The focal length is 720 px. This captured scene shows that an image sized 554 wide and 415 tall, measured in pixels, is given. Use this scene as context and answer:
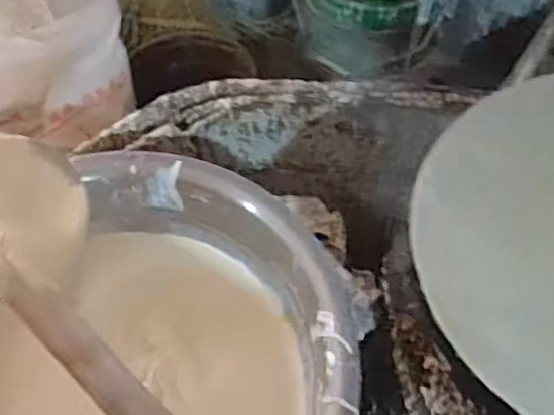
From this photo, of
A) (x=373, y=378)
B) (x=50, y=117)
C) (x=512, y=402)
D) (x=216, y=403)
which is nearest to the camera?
(x=512, y=402)

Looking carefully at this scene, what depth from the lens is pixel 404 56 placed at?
1417mm

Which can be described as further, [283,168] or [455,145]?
[283,168]

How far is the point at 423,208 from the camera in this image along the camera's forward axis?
652 millimetres

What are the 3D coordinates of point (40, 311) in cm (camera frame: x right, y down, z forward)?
(-13.5, 5.9, 40.5)

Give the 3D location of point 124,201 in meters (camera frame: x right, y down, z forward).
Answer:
(-0.185, -0.007, 0.859)

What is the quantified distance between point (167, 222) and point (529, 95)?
0.436 m

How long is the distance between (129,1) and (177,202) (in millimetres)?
915

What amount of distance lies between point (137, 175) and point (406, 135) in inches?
17.74

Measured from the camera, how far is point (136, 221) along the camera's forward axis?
886 millimetres

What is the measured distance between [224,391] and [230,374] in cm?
1.9

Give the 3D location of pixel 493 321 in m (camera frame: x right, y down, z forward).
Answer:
(0.181, 0.096, 0.606)

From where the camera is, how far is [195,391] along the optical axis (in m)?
0.778

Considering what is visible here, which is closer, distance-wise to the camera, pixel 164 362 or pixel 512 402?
pixel 512 402

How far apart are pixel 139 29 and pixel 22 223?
1.285 m

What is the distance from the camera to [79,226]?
0.434 metres

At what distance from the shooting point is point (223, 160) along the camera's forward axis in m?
1.125

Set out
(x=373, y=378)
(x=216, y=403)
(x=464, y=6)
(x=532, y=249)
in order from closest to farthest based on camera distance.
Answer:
(x=532, y=249) → (x=216, y=403) → (x=373, y=378) → (x=464, y=6)

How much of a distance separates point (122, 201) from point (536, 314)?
484 mm

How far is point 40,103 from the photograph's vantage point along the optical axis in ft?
3.785

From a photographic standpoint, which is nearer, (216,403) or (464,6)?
(216,403)

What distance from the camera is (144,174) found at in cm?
82.3

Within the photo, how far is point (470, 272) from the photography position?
62.3 cm
